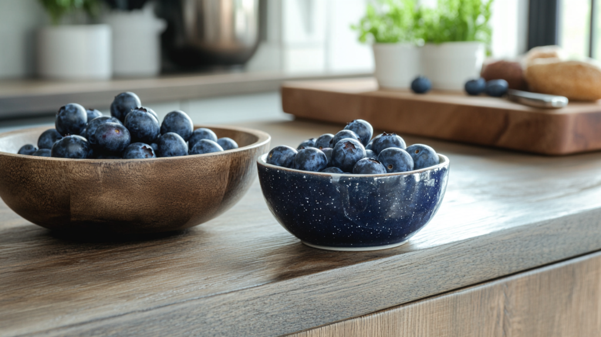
Out of the white pot @ (74, 52) and the blue speckled ceramic bowl @ (353, 205), closest to the camera is the blue speckled ceramic bowl.
Comparing the second white pot @ (452, 63) with the metal knife @ (537, 99), the nearer to the camera is the metal knife.
Looking through the camera, the blueberry @ (71, 148) is about 19.7 in away.
The real width of the second white pot @ (452, 63) is roughly 2.7 in.
Physically, the blue speckled ceramic bowl @ (353, 205) is about 3.6 in in length.
The breadth of the white pot @ (74, 52) is about 4.4 in.
